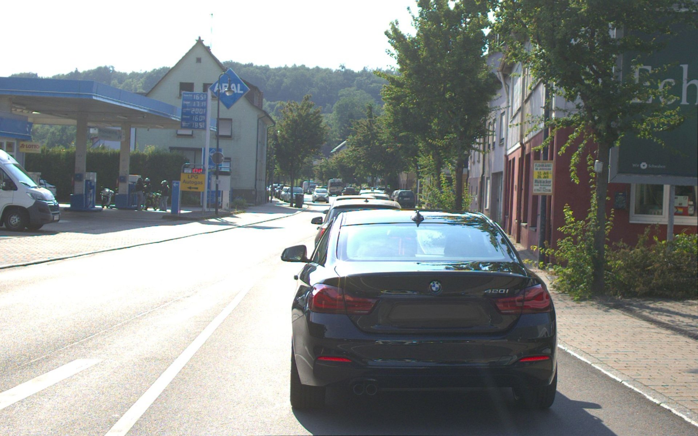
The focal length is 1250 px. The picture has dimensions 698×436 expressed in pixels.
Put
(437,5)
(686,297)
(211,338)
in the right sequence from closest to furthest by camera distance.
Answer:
(211,338)
(686,297)
(437,5)

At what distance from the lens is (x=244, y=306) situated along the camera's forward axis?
16.6 metres

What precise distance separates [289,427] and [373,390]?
0.94m

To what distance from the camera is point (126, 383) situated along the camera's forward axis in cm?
987

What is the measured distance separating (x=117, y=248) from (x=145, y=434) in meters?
23.5

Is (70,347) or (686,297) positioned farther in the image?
(686,297)

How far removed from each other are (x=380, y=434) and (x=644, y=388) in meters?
2.79

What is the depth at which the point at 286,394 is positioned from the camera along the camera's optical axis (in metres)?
9.34

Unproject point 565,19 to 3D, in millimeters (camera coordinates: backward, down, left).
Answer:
(-17676, -2738, -3109)

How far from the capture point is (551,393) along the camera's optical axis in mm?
7511

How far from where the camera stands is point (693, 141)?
19010 millimetres

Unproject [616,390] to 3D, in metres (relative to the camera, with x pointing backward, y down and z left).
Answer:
(-9.76, 1.38, -2.11)

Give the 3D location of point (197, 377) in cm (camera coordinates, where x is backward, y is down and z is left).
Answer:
(-1020, 133, 122)

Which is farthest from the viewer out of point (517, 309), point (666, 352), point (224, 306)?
point (224, 306)

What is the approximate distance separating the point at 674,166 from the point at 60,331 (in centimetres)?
1011

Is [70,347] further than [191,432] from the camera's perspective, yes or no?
Yes

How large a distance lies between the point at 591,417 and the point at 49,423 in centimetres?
364

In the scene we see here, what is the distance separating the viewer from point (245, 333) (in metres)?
13.4

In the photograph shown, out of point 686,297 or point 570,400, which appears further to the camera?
point 686,297

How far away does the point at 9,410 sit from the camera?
8.64 metres

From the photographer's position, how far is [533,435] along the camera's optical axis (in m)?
7.84

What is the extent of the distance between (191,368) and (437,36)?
25173mm

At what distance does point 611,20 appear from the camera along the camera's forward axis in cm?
1629
